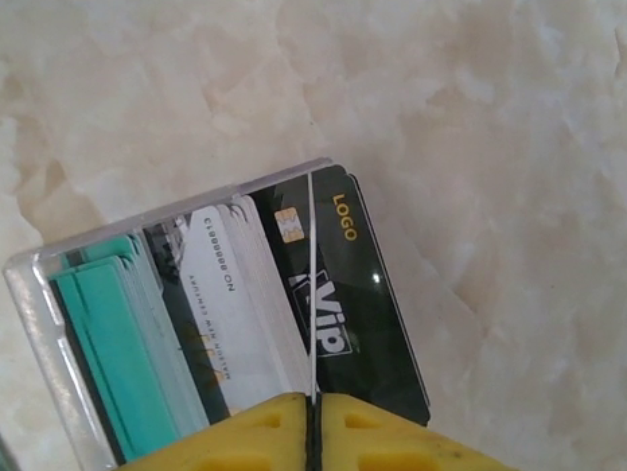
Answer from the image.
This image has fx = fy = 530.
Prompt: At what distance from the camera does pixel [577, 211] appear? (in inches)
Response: 11.5 in.

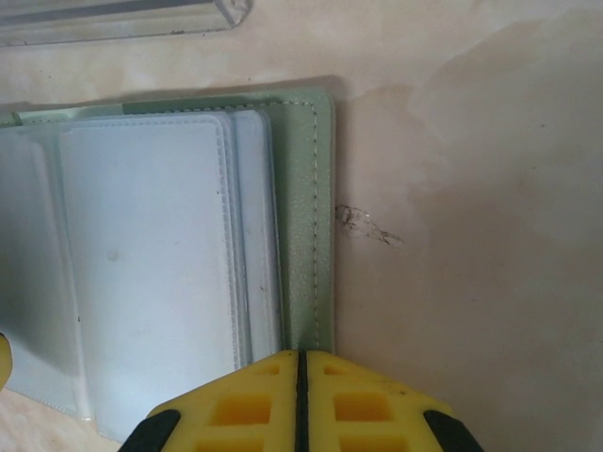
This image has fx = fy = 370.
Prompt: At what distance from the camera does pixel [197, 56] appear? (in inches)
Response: 3.6 in.

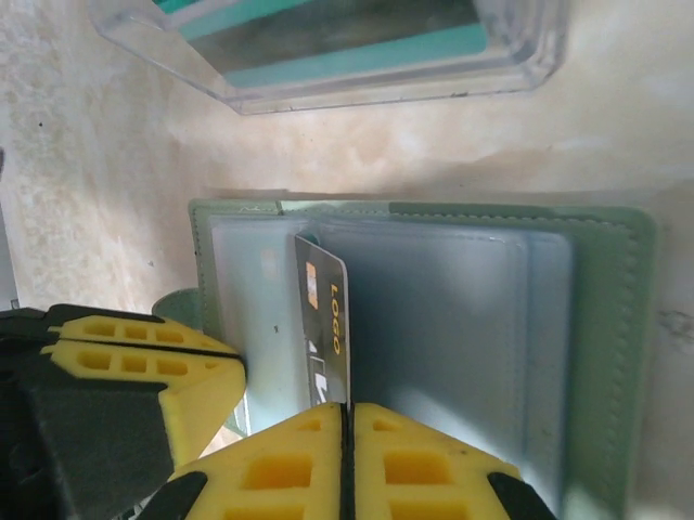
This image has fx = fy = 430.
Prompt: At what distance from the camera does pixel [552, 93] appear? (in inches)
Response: 3.2 in.

